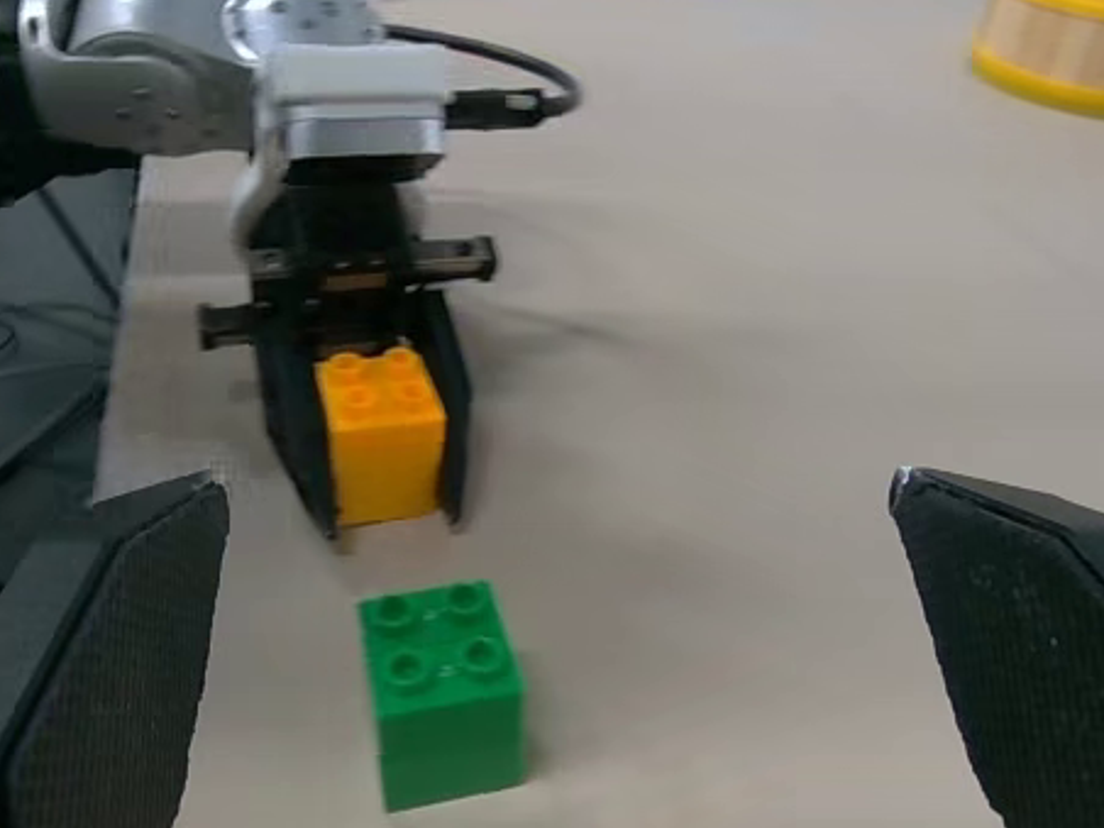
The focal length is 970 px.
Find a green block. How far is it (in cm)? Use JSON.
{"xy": [438, 648], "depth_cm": 20.1}
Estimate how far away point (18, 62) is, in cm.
30.6
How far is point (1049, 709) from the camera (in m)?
0.076
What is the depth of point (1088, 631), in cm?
7.1
